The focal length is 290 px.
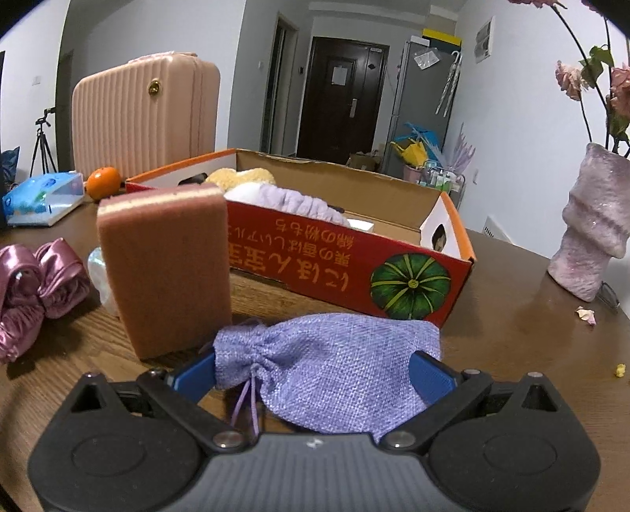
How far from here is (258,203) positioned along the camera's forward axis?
26.2cm

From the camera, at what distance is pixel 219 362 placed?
127 millimetres

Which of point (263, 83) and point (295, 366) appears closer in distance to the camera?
point (295, 366)

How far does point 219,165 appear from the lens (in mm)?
396

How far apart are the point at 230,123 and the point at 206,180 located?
8.358ft

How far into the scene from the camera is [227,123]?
2.349m

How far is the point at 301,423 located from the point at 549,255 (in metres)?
0.942

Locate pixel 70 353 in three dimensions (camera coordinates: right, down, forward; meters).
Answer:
(-0.174, 0.049, 0.149)

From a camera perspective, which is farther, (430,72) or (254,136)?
(254,136)

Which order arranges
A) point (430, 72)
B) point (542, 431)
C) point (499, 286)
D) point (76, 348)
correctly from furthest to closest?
point (430, 72) > point (499, 286) > point (76, 348) > point (542, 431)

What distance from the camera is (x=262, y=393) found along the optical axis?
5.19 inches

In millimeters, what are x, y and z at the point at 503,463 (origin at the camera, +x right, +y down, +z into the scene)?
(37, 35, 41)

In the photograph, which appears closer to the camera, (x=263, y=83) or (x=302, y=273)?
(x=302, y=273)

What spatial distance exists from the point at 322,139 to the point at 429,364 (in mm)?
4799

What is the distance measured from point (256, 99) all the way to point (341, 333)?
3.312m

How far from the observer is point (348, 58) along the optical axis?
11.404 ft

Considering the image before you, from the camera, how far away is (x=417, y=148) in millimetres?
2171

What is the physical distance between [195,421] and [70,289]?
0.211 m

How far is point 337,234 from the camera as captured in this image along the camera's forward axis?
7.99 inches

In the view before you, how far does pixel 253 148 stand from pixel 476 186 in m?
2.499

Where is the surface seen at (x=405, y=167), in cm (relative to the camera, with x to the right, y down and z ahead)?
(81.1, -106.2, 242.5)

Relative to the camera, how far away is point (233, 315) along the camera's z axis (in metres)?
0.213

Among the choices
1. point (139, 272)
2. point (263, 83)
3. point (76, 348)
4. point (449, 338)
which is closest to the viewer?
point (139, 272)
